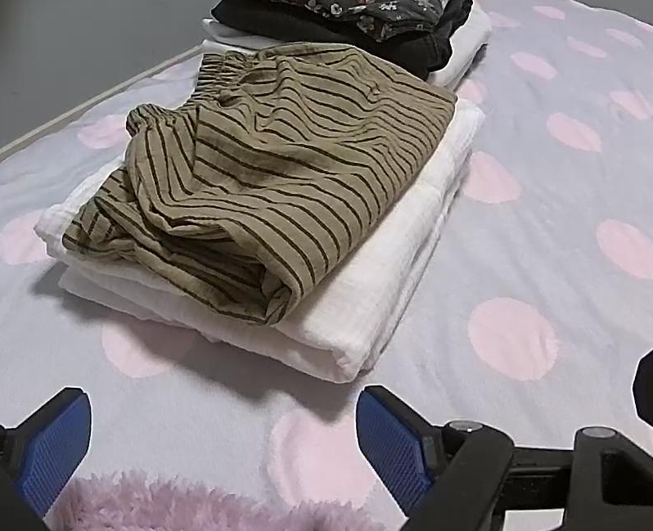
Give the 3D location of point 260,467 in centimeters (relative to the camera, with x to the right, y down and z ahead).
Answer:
(-3.5, 11.4, 33.1)

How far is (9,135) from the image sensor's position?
1.368 m

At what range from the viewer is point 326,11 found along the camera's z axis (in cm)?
58.3

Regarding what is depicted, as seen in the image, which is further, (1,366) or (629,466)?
(1,366)

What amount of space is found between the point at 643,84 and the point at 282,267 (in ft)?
2.453

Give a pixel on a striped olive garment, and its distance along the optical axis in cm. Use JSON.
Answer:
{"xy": [266, 173], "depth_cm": 38.3}

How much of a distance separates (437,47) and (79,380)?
1.409 feet

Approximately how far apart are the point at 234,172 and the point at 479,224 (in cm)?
23.2

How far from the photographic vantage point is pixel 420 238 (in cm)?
41.3

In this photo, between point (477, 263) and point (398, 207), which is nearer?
point (398, 207)

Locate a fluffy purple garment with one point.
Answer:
[200, 517]

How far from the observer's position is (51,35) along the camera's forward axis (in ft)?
4.435

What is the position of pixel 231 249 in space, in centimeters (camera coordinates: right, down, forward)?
(-5.3, -0.9, 34.1)

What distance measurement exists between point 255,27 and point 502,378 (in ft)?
1.479

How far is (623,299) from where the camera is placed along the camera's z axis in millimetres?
457

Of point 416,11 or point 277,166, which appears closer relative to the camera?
point 277,166

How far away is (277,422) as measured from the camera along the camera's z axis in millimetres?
355

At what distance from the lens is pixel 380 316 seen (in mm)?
361

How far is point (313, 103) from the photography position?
451 millimetres
